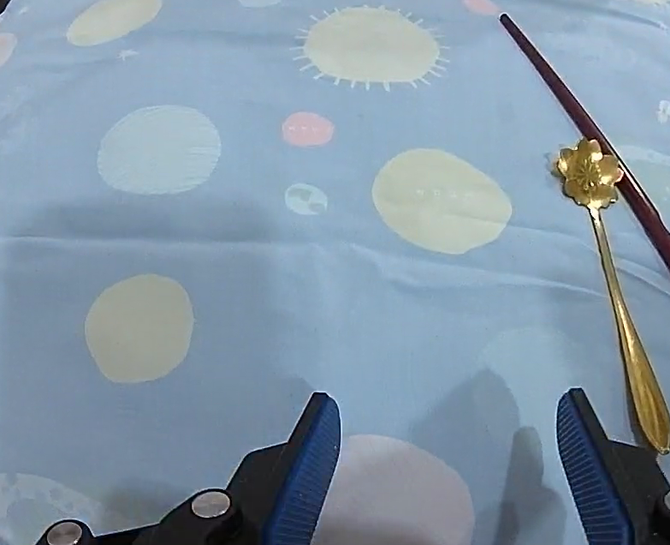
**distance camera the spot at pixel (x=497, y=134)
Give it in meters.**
0.195m.

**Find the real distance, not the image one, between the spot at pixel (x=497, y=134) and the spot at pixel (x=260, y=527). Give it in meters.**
Best guess: 0.170m.

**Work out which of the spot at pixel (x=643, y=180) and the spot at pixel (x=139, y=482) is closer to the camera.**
The spot at pixel (x=139, y=482), by the look of it.

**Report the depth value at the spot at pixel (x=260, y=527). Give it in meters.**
The depth is 0.077m.

